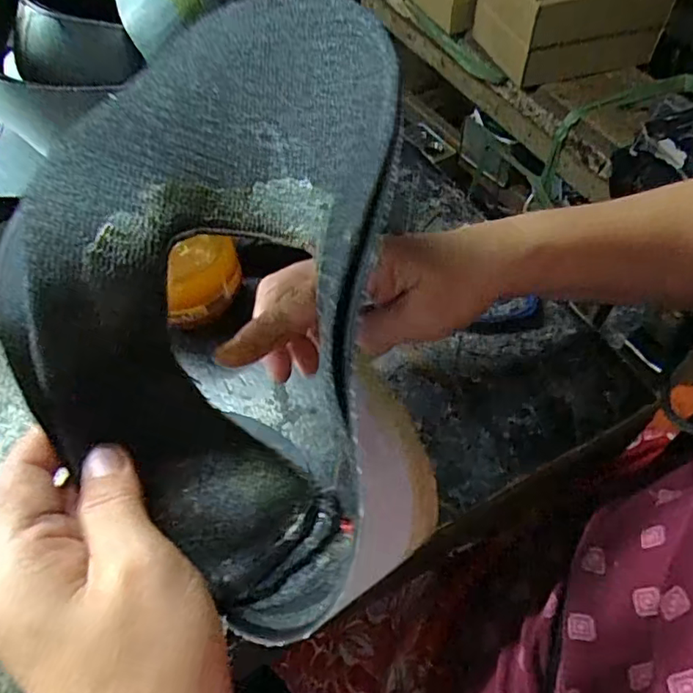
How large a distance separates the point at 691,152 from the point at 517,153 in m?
0.570

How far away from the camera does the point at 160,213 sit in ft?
0.671

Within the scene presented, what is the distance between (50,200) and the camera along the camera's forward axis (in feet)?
0.657

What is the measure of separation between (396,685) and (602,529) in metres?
0.200

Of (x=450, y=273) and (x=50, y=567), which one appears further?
(x=450, y=273)

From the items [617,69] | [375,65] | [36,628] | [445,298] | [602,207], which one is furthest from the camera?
[617,69]

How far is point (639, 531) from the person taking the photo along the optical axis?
30.8 cm

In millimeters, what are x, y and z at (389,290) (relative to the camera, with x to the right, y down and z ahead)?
(19, -25, 256)

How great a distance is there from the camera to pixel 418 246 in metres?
0.266

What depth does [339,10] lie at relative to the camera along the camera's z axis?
0.218 metres

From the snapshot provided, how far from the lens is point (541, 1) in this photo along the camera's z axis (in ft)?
2.950

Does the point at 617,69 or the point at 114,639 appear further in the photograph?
the point at 617,69

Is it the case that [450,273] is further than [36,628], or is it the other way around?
[450,273]

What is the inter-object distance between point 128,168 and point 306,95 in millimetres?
75

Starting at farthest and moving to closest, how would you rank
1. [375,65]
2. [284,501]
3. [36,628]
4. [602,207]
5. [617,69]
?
[617,69] > [602,207] > [284,501] > [375,65] > [36,628]

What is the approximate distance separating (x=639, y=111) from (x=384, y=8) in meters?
0.771

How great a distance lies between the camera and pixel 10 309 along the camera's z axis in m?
0.192

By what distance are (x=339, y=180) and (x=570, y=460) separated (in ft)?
0.715

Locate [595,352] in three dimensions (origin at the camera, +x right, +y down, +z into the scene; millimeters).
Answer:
(161, 4, 361)

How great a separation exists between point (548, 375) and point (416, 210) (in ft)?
0.571

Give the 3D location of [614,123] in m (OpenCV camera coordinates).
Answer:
(0.456, -0.380, 0.941)

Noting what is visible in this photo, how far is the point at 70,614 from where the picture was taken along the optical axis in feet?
0.540

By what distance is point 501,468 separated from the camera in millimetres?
322
